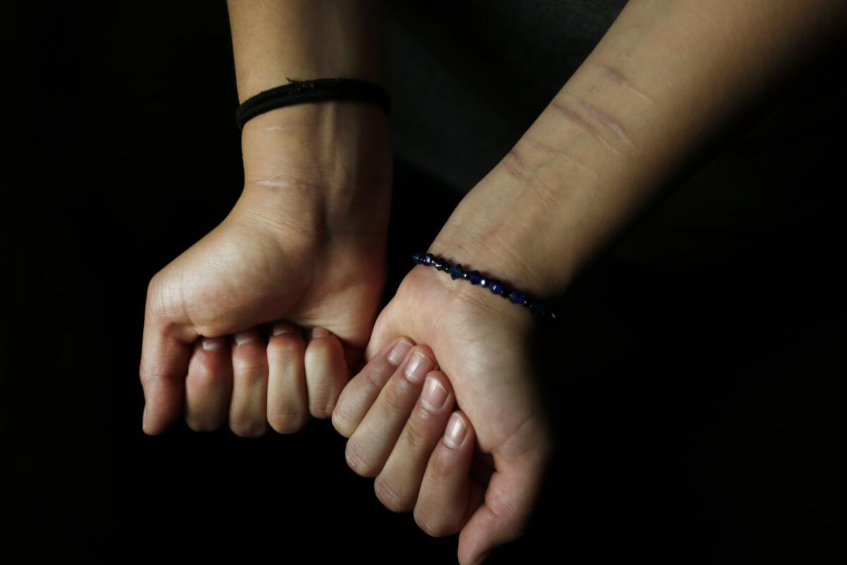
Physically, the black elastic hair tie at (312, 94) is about 5.6 centimeters in length.
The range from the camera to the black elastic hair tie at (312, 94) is 34.5 centimeters.
